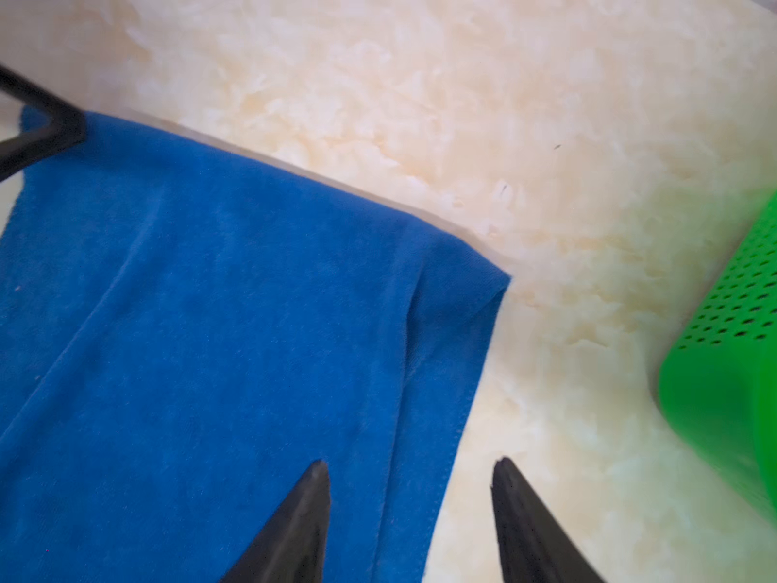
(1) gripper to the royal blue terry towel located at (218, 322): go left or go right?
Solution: left
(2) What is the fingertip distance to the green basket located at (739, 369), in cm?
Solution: about 15.7 centimeters
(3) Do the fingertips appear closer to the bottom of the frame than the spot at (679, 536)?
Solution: no
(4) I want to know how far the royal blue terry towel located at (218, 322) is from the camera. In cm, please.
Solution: about 18.9 centimeters
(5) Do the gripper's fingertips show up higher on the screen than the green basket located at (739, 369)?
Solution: no
